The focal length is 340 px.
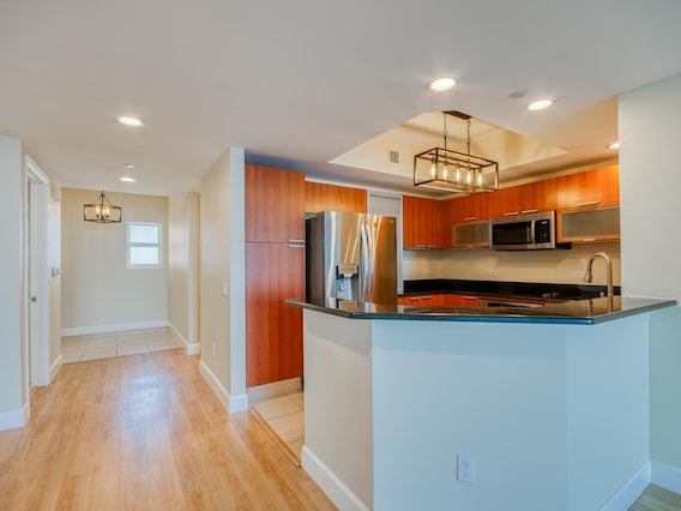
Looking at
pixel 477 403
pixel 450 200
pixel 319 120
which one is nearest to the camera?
pixel 477 403

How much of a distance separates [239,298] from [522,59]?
9.03 ft

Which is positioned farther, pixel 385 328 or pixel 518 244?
pixel 518 244

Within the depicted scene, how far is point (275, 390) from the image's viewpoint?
11.2 ft

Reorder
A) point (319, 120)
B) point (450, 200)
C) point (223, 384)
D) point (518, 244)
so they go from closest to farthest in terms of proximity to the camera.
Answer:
point (319, 120)
point (223, 384)
point (518, 244)
point (450, 200)

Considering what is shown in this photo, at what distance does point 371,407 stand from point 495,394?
0.56m

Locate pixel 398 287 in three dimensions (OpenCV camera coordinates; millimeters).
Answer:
(812, 446, 4731)

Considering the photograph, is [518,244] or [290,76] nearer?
[290,76]

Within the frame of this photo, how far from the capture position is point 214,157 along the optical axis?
11.2ft

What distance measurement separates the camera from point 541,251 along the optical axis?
433cm

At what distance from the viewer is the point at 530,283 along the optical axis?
14.4 feet

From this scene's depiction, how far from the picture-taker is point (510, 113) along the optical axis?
243 centimetres

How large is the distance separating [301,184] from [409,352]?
8.03 ft

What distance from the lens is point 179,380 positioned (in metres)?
3.91

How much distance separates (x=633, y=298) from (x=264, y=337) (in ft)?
9.51

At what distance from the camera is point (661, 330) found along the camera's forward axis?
6.71 ft

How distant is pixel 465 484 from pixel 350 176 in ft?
11.2

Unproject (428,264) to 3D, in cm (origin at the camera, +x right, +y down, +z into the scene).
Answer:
(144, 15, 555)

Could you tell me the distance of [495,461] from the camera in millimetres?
1521

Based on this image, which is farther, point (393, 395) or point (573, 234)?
point (573, 234)

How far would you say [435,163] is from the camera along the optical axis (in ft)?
9.24

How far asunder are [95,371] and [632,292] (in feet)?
18.0

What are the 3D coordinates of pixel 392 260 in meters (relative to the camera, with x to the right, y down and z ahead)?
(0.61, 0.06, 3.98)
